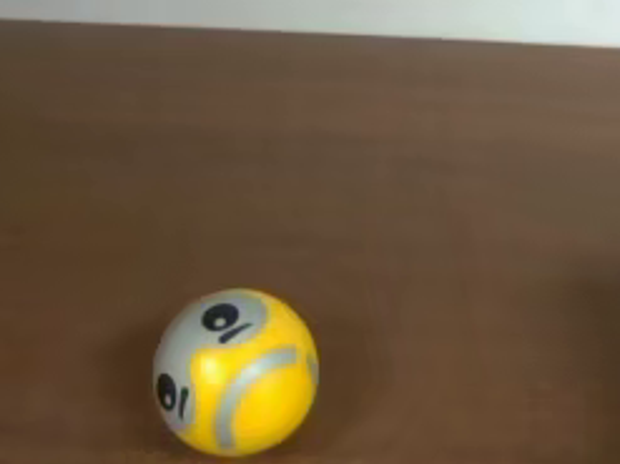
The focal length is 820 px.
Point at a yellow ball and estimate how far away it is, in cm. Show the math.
Location: (237, 354)
Edge pixels: (235, 289), (235, 455)
Size in pixels = 455 − 289 = 166 px
Actual size ≈ 5.7 cm
Depth = focal length × actual size ÷ size in pixels = 820 × 5.7 ÷ 166 = 28.2 cm
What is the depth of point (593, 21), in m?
0.606
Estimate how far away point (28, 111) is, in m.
0.508
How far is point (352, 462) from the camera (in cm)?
29.7
